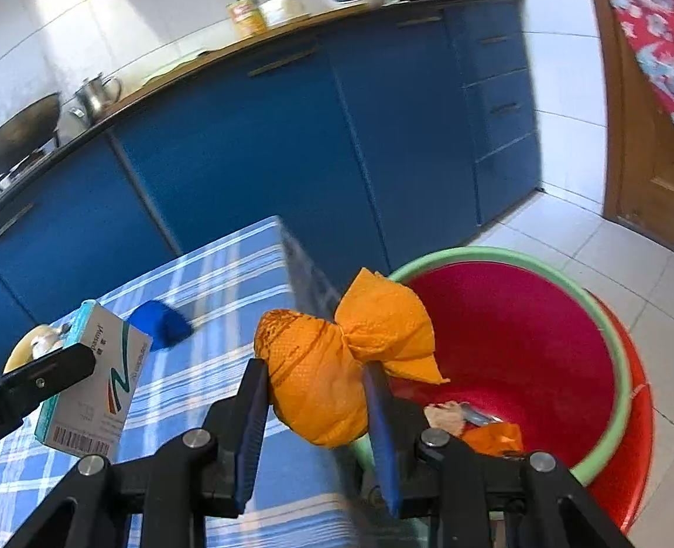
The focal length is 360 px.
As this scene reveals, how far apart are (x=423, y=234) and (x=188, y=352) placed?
2.743ft

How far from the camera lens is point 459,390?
45.6 centimetres

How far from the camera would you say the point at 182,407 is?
0.27 metres

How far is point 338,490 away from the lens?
0.625 feet

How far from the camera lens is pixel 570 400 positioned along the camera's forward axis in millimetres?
298

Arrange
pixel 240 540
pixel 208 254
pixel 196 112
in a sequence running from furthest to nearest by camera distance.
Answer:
1. pixel 196 112
2. pixel 208 254
3. pixel 240 540

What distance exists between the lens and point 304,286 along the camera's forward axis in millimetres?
426

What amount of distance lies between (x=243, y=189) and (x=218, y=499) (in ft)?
2.37

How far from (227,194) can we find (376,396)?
69.0 cm

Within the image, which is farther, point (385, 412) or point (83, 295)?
point (83, 295)

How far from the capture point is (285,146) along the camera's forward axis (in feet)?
2.39

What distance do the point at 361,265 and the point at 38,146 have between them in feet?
3.10

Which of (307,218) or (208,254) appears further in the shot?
(307,218)

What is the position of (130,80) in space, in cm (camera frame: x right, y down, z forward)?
(-64.2, -62.0, 87.9)

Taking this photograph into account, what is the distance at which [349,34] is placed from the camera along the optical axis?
671 mm

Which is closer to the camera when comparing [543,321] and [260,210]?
[543,321]

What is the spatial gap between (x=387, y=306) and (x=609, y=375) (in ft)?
0.78

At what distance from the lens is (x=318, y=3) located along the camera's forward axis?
1038 mm

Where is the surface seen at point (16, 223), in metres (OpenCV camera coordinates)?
(-0.639, -0.106, 0.500)

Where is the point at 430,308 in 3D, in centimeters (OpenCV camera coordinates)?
(9.6, 3.5, 36.0)

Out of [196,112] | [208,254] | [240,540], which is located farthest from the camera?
[196,112]

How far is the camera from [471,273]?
34.6 cm

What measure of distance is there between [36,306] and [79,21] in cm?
89.1
